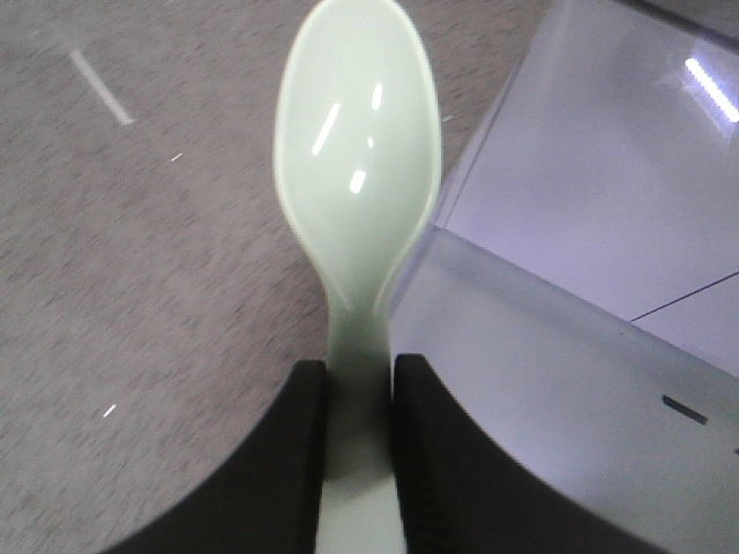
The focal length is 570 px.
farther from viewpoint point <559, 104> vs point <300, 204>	point <559, 104>
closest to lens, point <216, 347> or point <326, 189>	point <326, 189>
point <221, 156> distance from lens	471 millimetres
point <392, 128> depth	111 millimetres
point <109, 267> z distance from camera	434 millimetres
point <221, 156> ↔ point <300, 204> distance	369 millimetres
